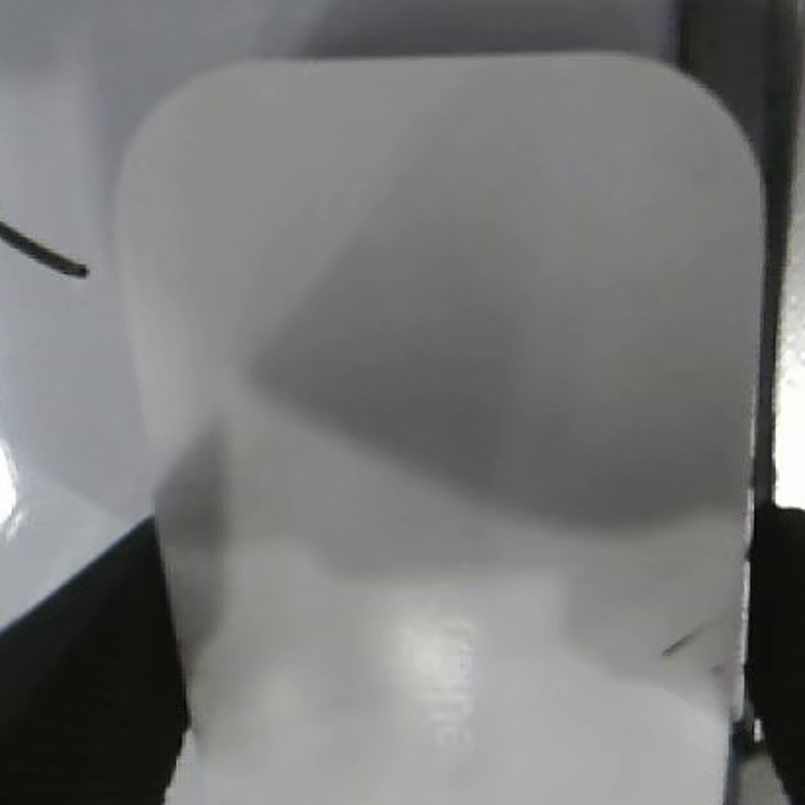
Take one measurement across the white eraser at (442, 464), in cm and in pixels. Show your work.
Real size ≈ 6.1 cm
Edges: (153, 464), (749, 464)
Apparent size = 749 - 153 = 596 px
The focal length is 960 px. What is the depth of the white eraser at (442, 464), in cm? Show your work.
Distance from the camera = focal length · real size / apparent size = 960 · 6.1 / 596 = 9.8 cm
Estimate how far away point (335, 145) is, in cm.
9.0
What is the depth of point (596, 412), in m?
0.095
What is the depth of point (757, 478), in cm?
13.1
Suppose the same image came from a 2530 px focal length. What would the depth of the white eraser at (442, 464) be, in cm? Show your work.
Distance from the camera = focal length · real size / apparent size = 2530 · 6.1 / 596 = 25.9 cm
